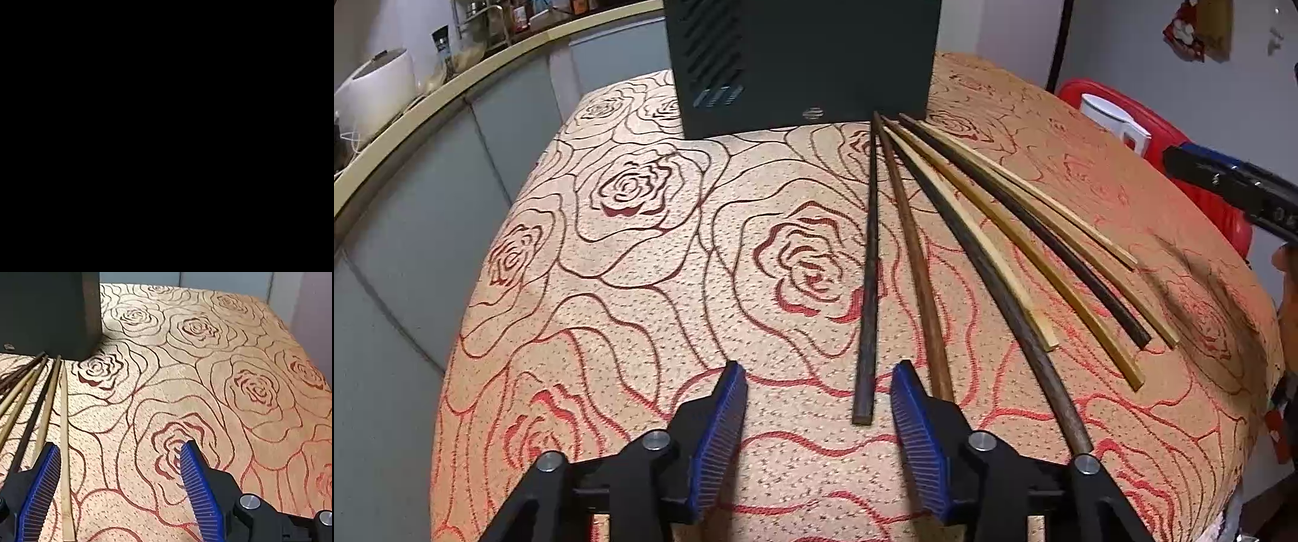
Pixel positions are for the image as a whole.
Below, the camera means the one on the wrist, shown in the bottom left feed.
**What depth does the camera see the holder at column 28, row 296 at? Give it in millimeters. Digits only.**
255

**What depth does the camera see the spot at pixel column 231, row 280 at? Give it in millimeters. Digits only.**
1032

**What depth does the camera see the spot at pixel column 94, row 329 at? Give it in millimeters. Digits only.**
324

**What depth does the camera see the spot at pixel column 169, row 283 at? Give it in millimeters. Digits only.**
1063

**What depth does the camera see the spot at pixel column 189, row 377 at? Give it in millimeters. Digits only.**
301

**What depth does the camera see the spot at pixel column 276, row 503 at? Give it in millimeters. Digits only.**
191

